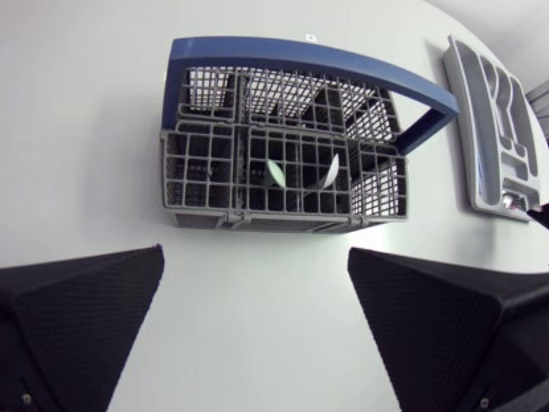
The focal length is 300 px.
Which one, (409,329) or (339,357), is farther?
(339,357)

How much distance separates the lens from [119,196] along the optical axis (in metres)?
0.310

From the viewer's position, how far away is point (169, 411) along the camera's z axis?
275mm

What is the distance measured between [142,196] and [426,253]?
394mm

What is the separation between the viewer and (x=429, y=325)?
0.066 metres

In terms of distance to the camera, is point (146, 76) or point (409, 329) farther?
point (146, 76)

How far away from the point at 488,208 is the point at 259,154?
42.4cm

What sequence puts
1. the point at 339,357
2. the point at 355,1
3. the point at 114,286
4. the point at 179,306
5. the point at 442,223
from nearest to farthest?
the point at 114,286 < the point at 179,306 < the point at 339,357 < the point at 442,223 < the point at 355,1

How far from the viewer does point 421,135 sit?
0.233m

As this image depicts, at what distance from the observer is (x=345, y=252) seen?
1.211 feet

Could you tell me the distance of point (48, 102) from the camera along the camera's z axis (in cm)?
30.2

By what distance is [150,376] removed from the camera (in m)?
0.279

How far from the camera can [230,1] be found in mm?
408

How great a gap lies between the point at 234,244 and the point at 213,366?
0.145 meters

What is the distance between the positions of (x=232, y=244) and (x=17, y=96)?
1.226 feet

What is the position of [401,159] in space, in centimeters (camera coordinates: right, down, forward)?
(12.4, -4.3, 27.1)

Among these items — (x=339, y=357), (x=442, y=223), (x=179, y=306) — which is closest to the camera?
(x=179, y=306)

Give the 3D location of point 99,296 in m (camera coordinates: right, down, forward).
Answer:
(-0.045, 0.024, 0.066)

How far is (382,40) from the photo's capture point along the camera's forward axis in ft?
1.565

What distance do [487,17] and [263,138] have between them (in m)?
0.895

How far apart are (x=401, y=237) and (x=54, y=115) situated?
50.1 cm

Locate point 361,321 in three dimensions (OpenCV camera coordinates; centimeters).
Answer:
(11.3, 15.0, 35.7)

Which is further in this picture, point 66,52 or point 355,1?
point 355,1
